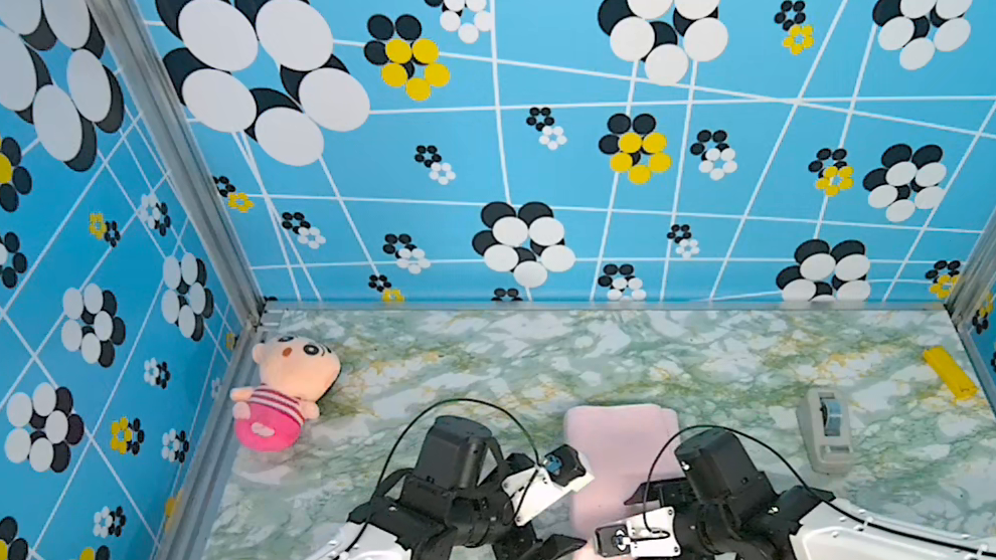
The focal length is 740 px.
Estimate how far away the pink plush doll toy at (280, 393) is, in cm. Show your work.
Real span ~ 17.5 cm
Edge pixels: (252, 450), (309, 336)
Span in pixels = sqrt((309 - 252)**2 + (450 - 336)**2) = 127 px
Distance = focal length * real span / span in pixels = 740 * 17.5 / 127 = 102.0 cm
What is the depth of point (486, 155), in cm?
106.0
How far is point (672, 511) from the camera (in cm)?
81.5
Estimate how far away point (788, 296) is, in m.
1.255
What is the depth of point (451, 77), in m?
0.972
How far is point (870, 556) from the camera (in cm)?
57.6
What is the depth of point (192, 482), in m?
1.082
